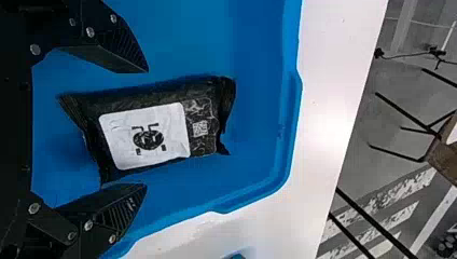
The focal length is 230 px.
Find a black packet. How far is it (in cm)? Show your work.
Position in the image: (150, 126)
Edge pixels: (84, 138), (226, 120)
Size in the image = √((226 − 84)² + (138 − 120)²) = 143 px
True size ≈ 12.3 cm
Distance = focal length × true size / size in the image = 230 × 12.3 / 143 = 19.8 cm
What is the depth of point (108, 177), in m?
0.211
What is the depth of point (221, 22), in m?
0.205
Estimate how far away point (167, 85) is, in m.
0.211
